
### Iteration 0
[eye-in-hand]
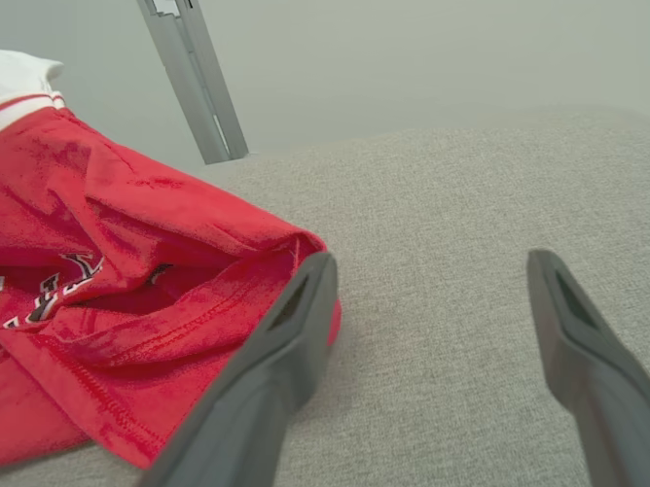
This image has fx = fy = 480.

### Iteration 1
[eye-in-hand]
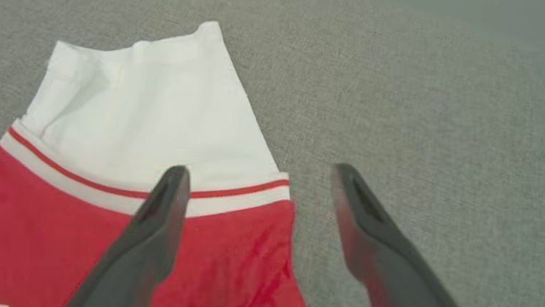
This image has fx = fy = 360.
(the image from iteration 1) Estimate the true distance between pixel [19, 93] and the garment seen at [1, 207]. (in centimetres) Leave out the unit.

7.3

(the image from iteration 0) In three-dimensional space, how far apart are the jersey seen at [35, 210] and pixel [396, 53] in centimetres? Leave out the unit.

53.4

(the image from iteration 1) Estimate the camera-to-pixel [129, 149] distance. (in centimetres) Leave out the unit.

19.2

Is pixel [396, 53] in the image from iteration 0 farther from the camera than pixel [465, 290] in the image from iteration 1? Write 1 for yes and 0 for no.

1

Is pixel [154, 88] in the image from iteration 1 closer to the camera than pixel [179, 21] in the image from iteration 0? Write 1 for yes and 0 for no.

1

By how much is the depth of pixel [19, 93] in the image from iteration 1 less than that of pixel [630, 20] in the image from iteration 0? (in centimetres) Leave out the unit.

43.2

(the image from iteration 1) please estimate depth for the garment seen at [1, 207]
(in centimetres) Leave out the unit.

16.9

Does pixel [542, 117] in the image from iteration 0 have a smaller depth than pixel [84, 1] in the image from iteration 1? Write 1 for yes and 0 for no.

0

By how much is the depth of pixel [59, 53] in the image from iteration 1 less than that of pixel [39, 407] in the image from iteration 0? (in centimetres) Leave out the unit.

3.2

